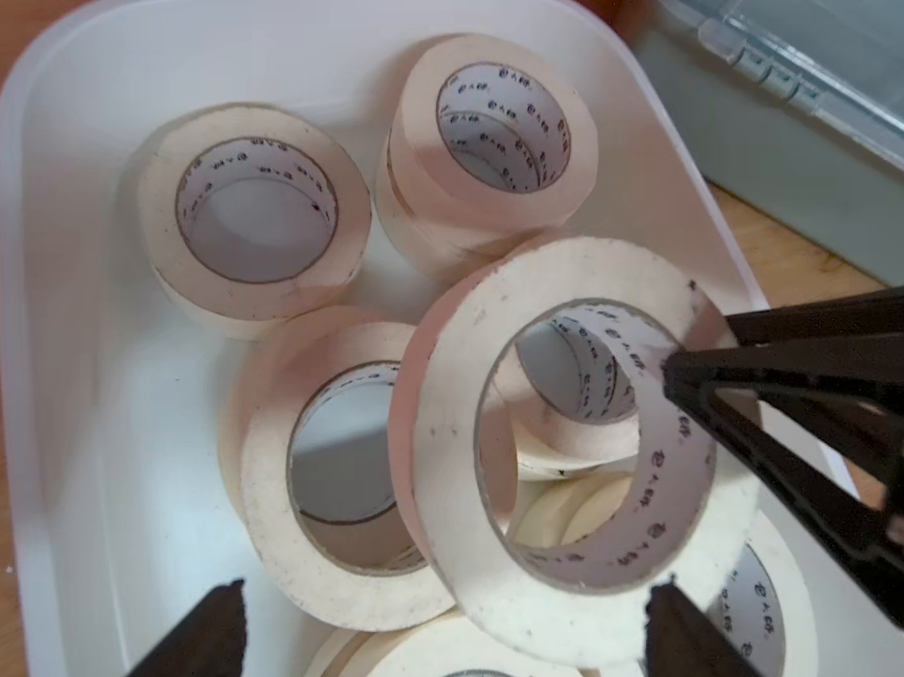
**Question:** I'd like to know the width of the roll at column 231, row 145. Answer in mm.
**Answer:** 114 millimetres.

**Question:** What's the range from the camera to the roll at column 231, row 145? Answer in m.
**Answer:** 0.288 metres.

